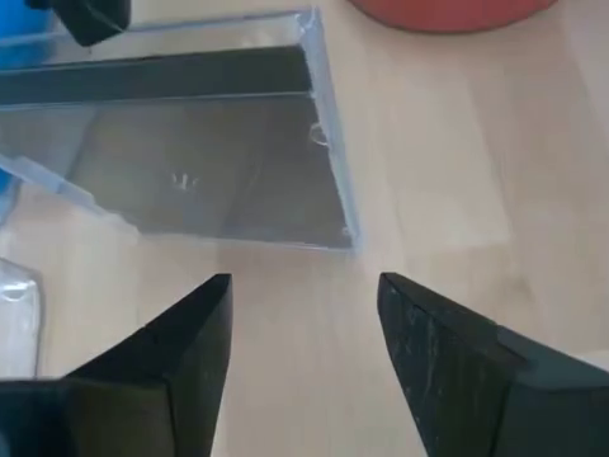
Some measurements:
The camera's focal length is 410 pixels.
Prompt: the camera and the surface at x=86, y=243 more than 500 millimetres apart?
Response: no

Prompt: The surface at x=456, y=46 to the surface at x=86, y=243, how far? Use millimeters. Reply in plain English.
Response: The distance from the surface at x=456, y=46 to the surface at x=86, y=243 is 233 millimetres.

Prompt: Is the surface at x=456, y=46 or the surface at x=513, y=226 the nearer one? Reply in plain English.
Response: Of the surface at x=456, y=46 and the surface at x=513, y=226, nearest the camera position is the surface at x=513, y=226.

Prompt: Is the surface at x=249, y=409 nearer the camera than the surface at x=79, y=238, or is it the reverse? Reply in plain English.
Response: The surface at x=249, y=409 and the surface at x=79, y=238 differ in depth, and the closer of them is the surface at x=249, y=409.

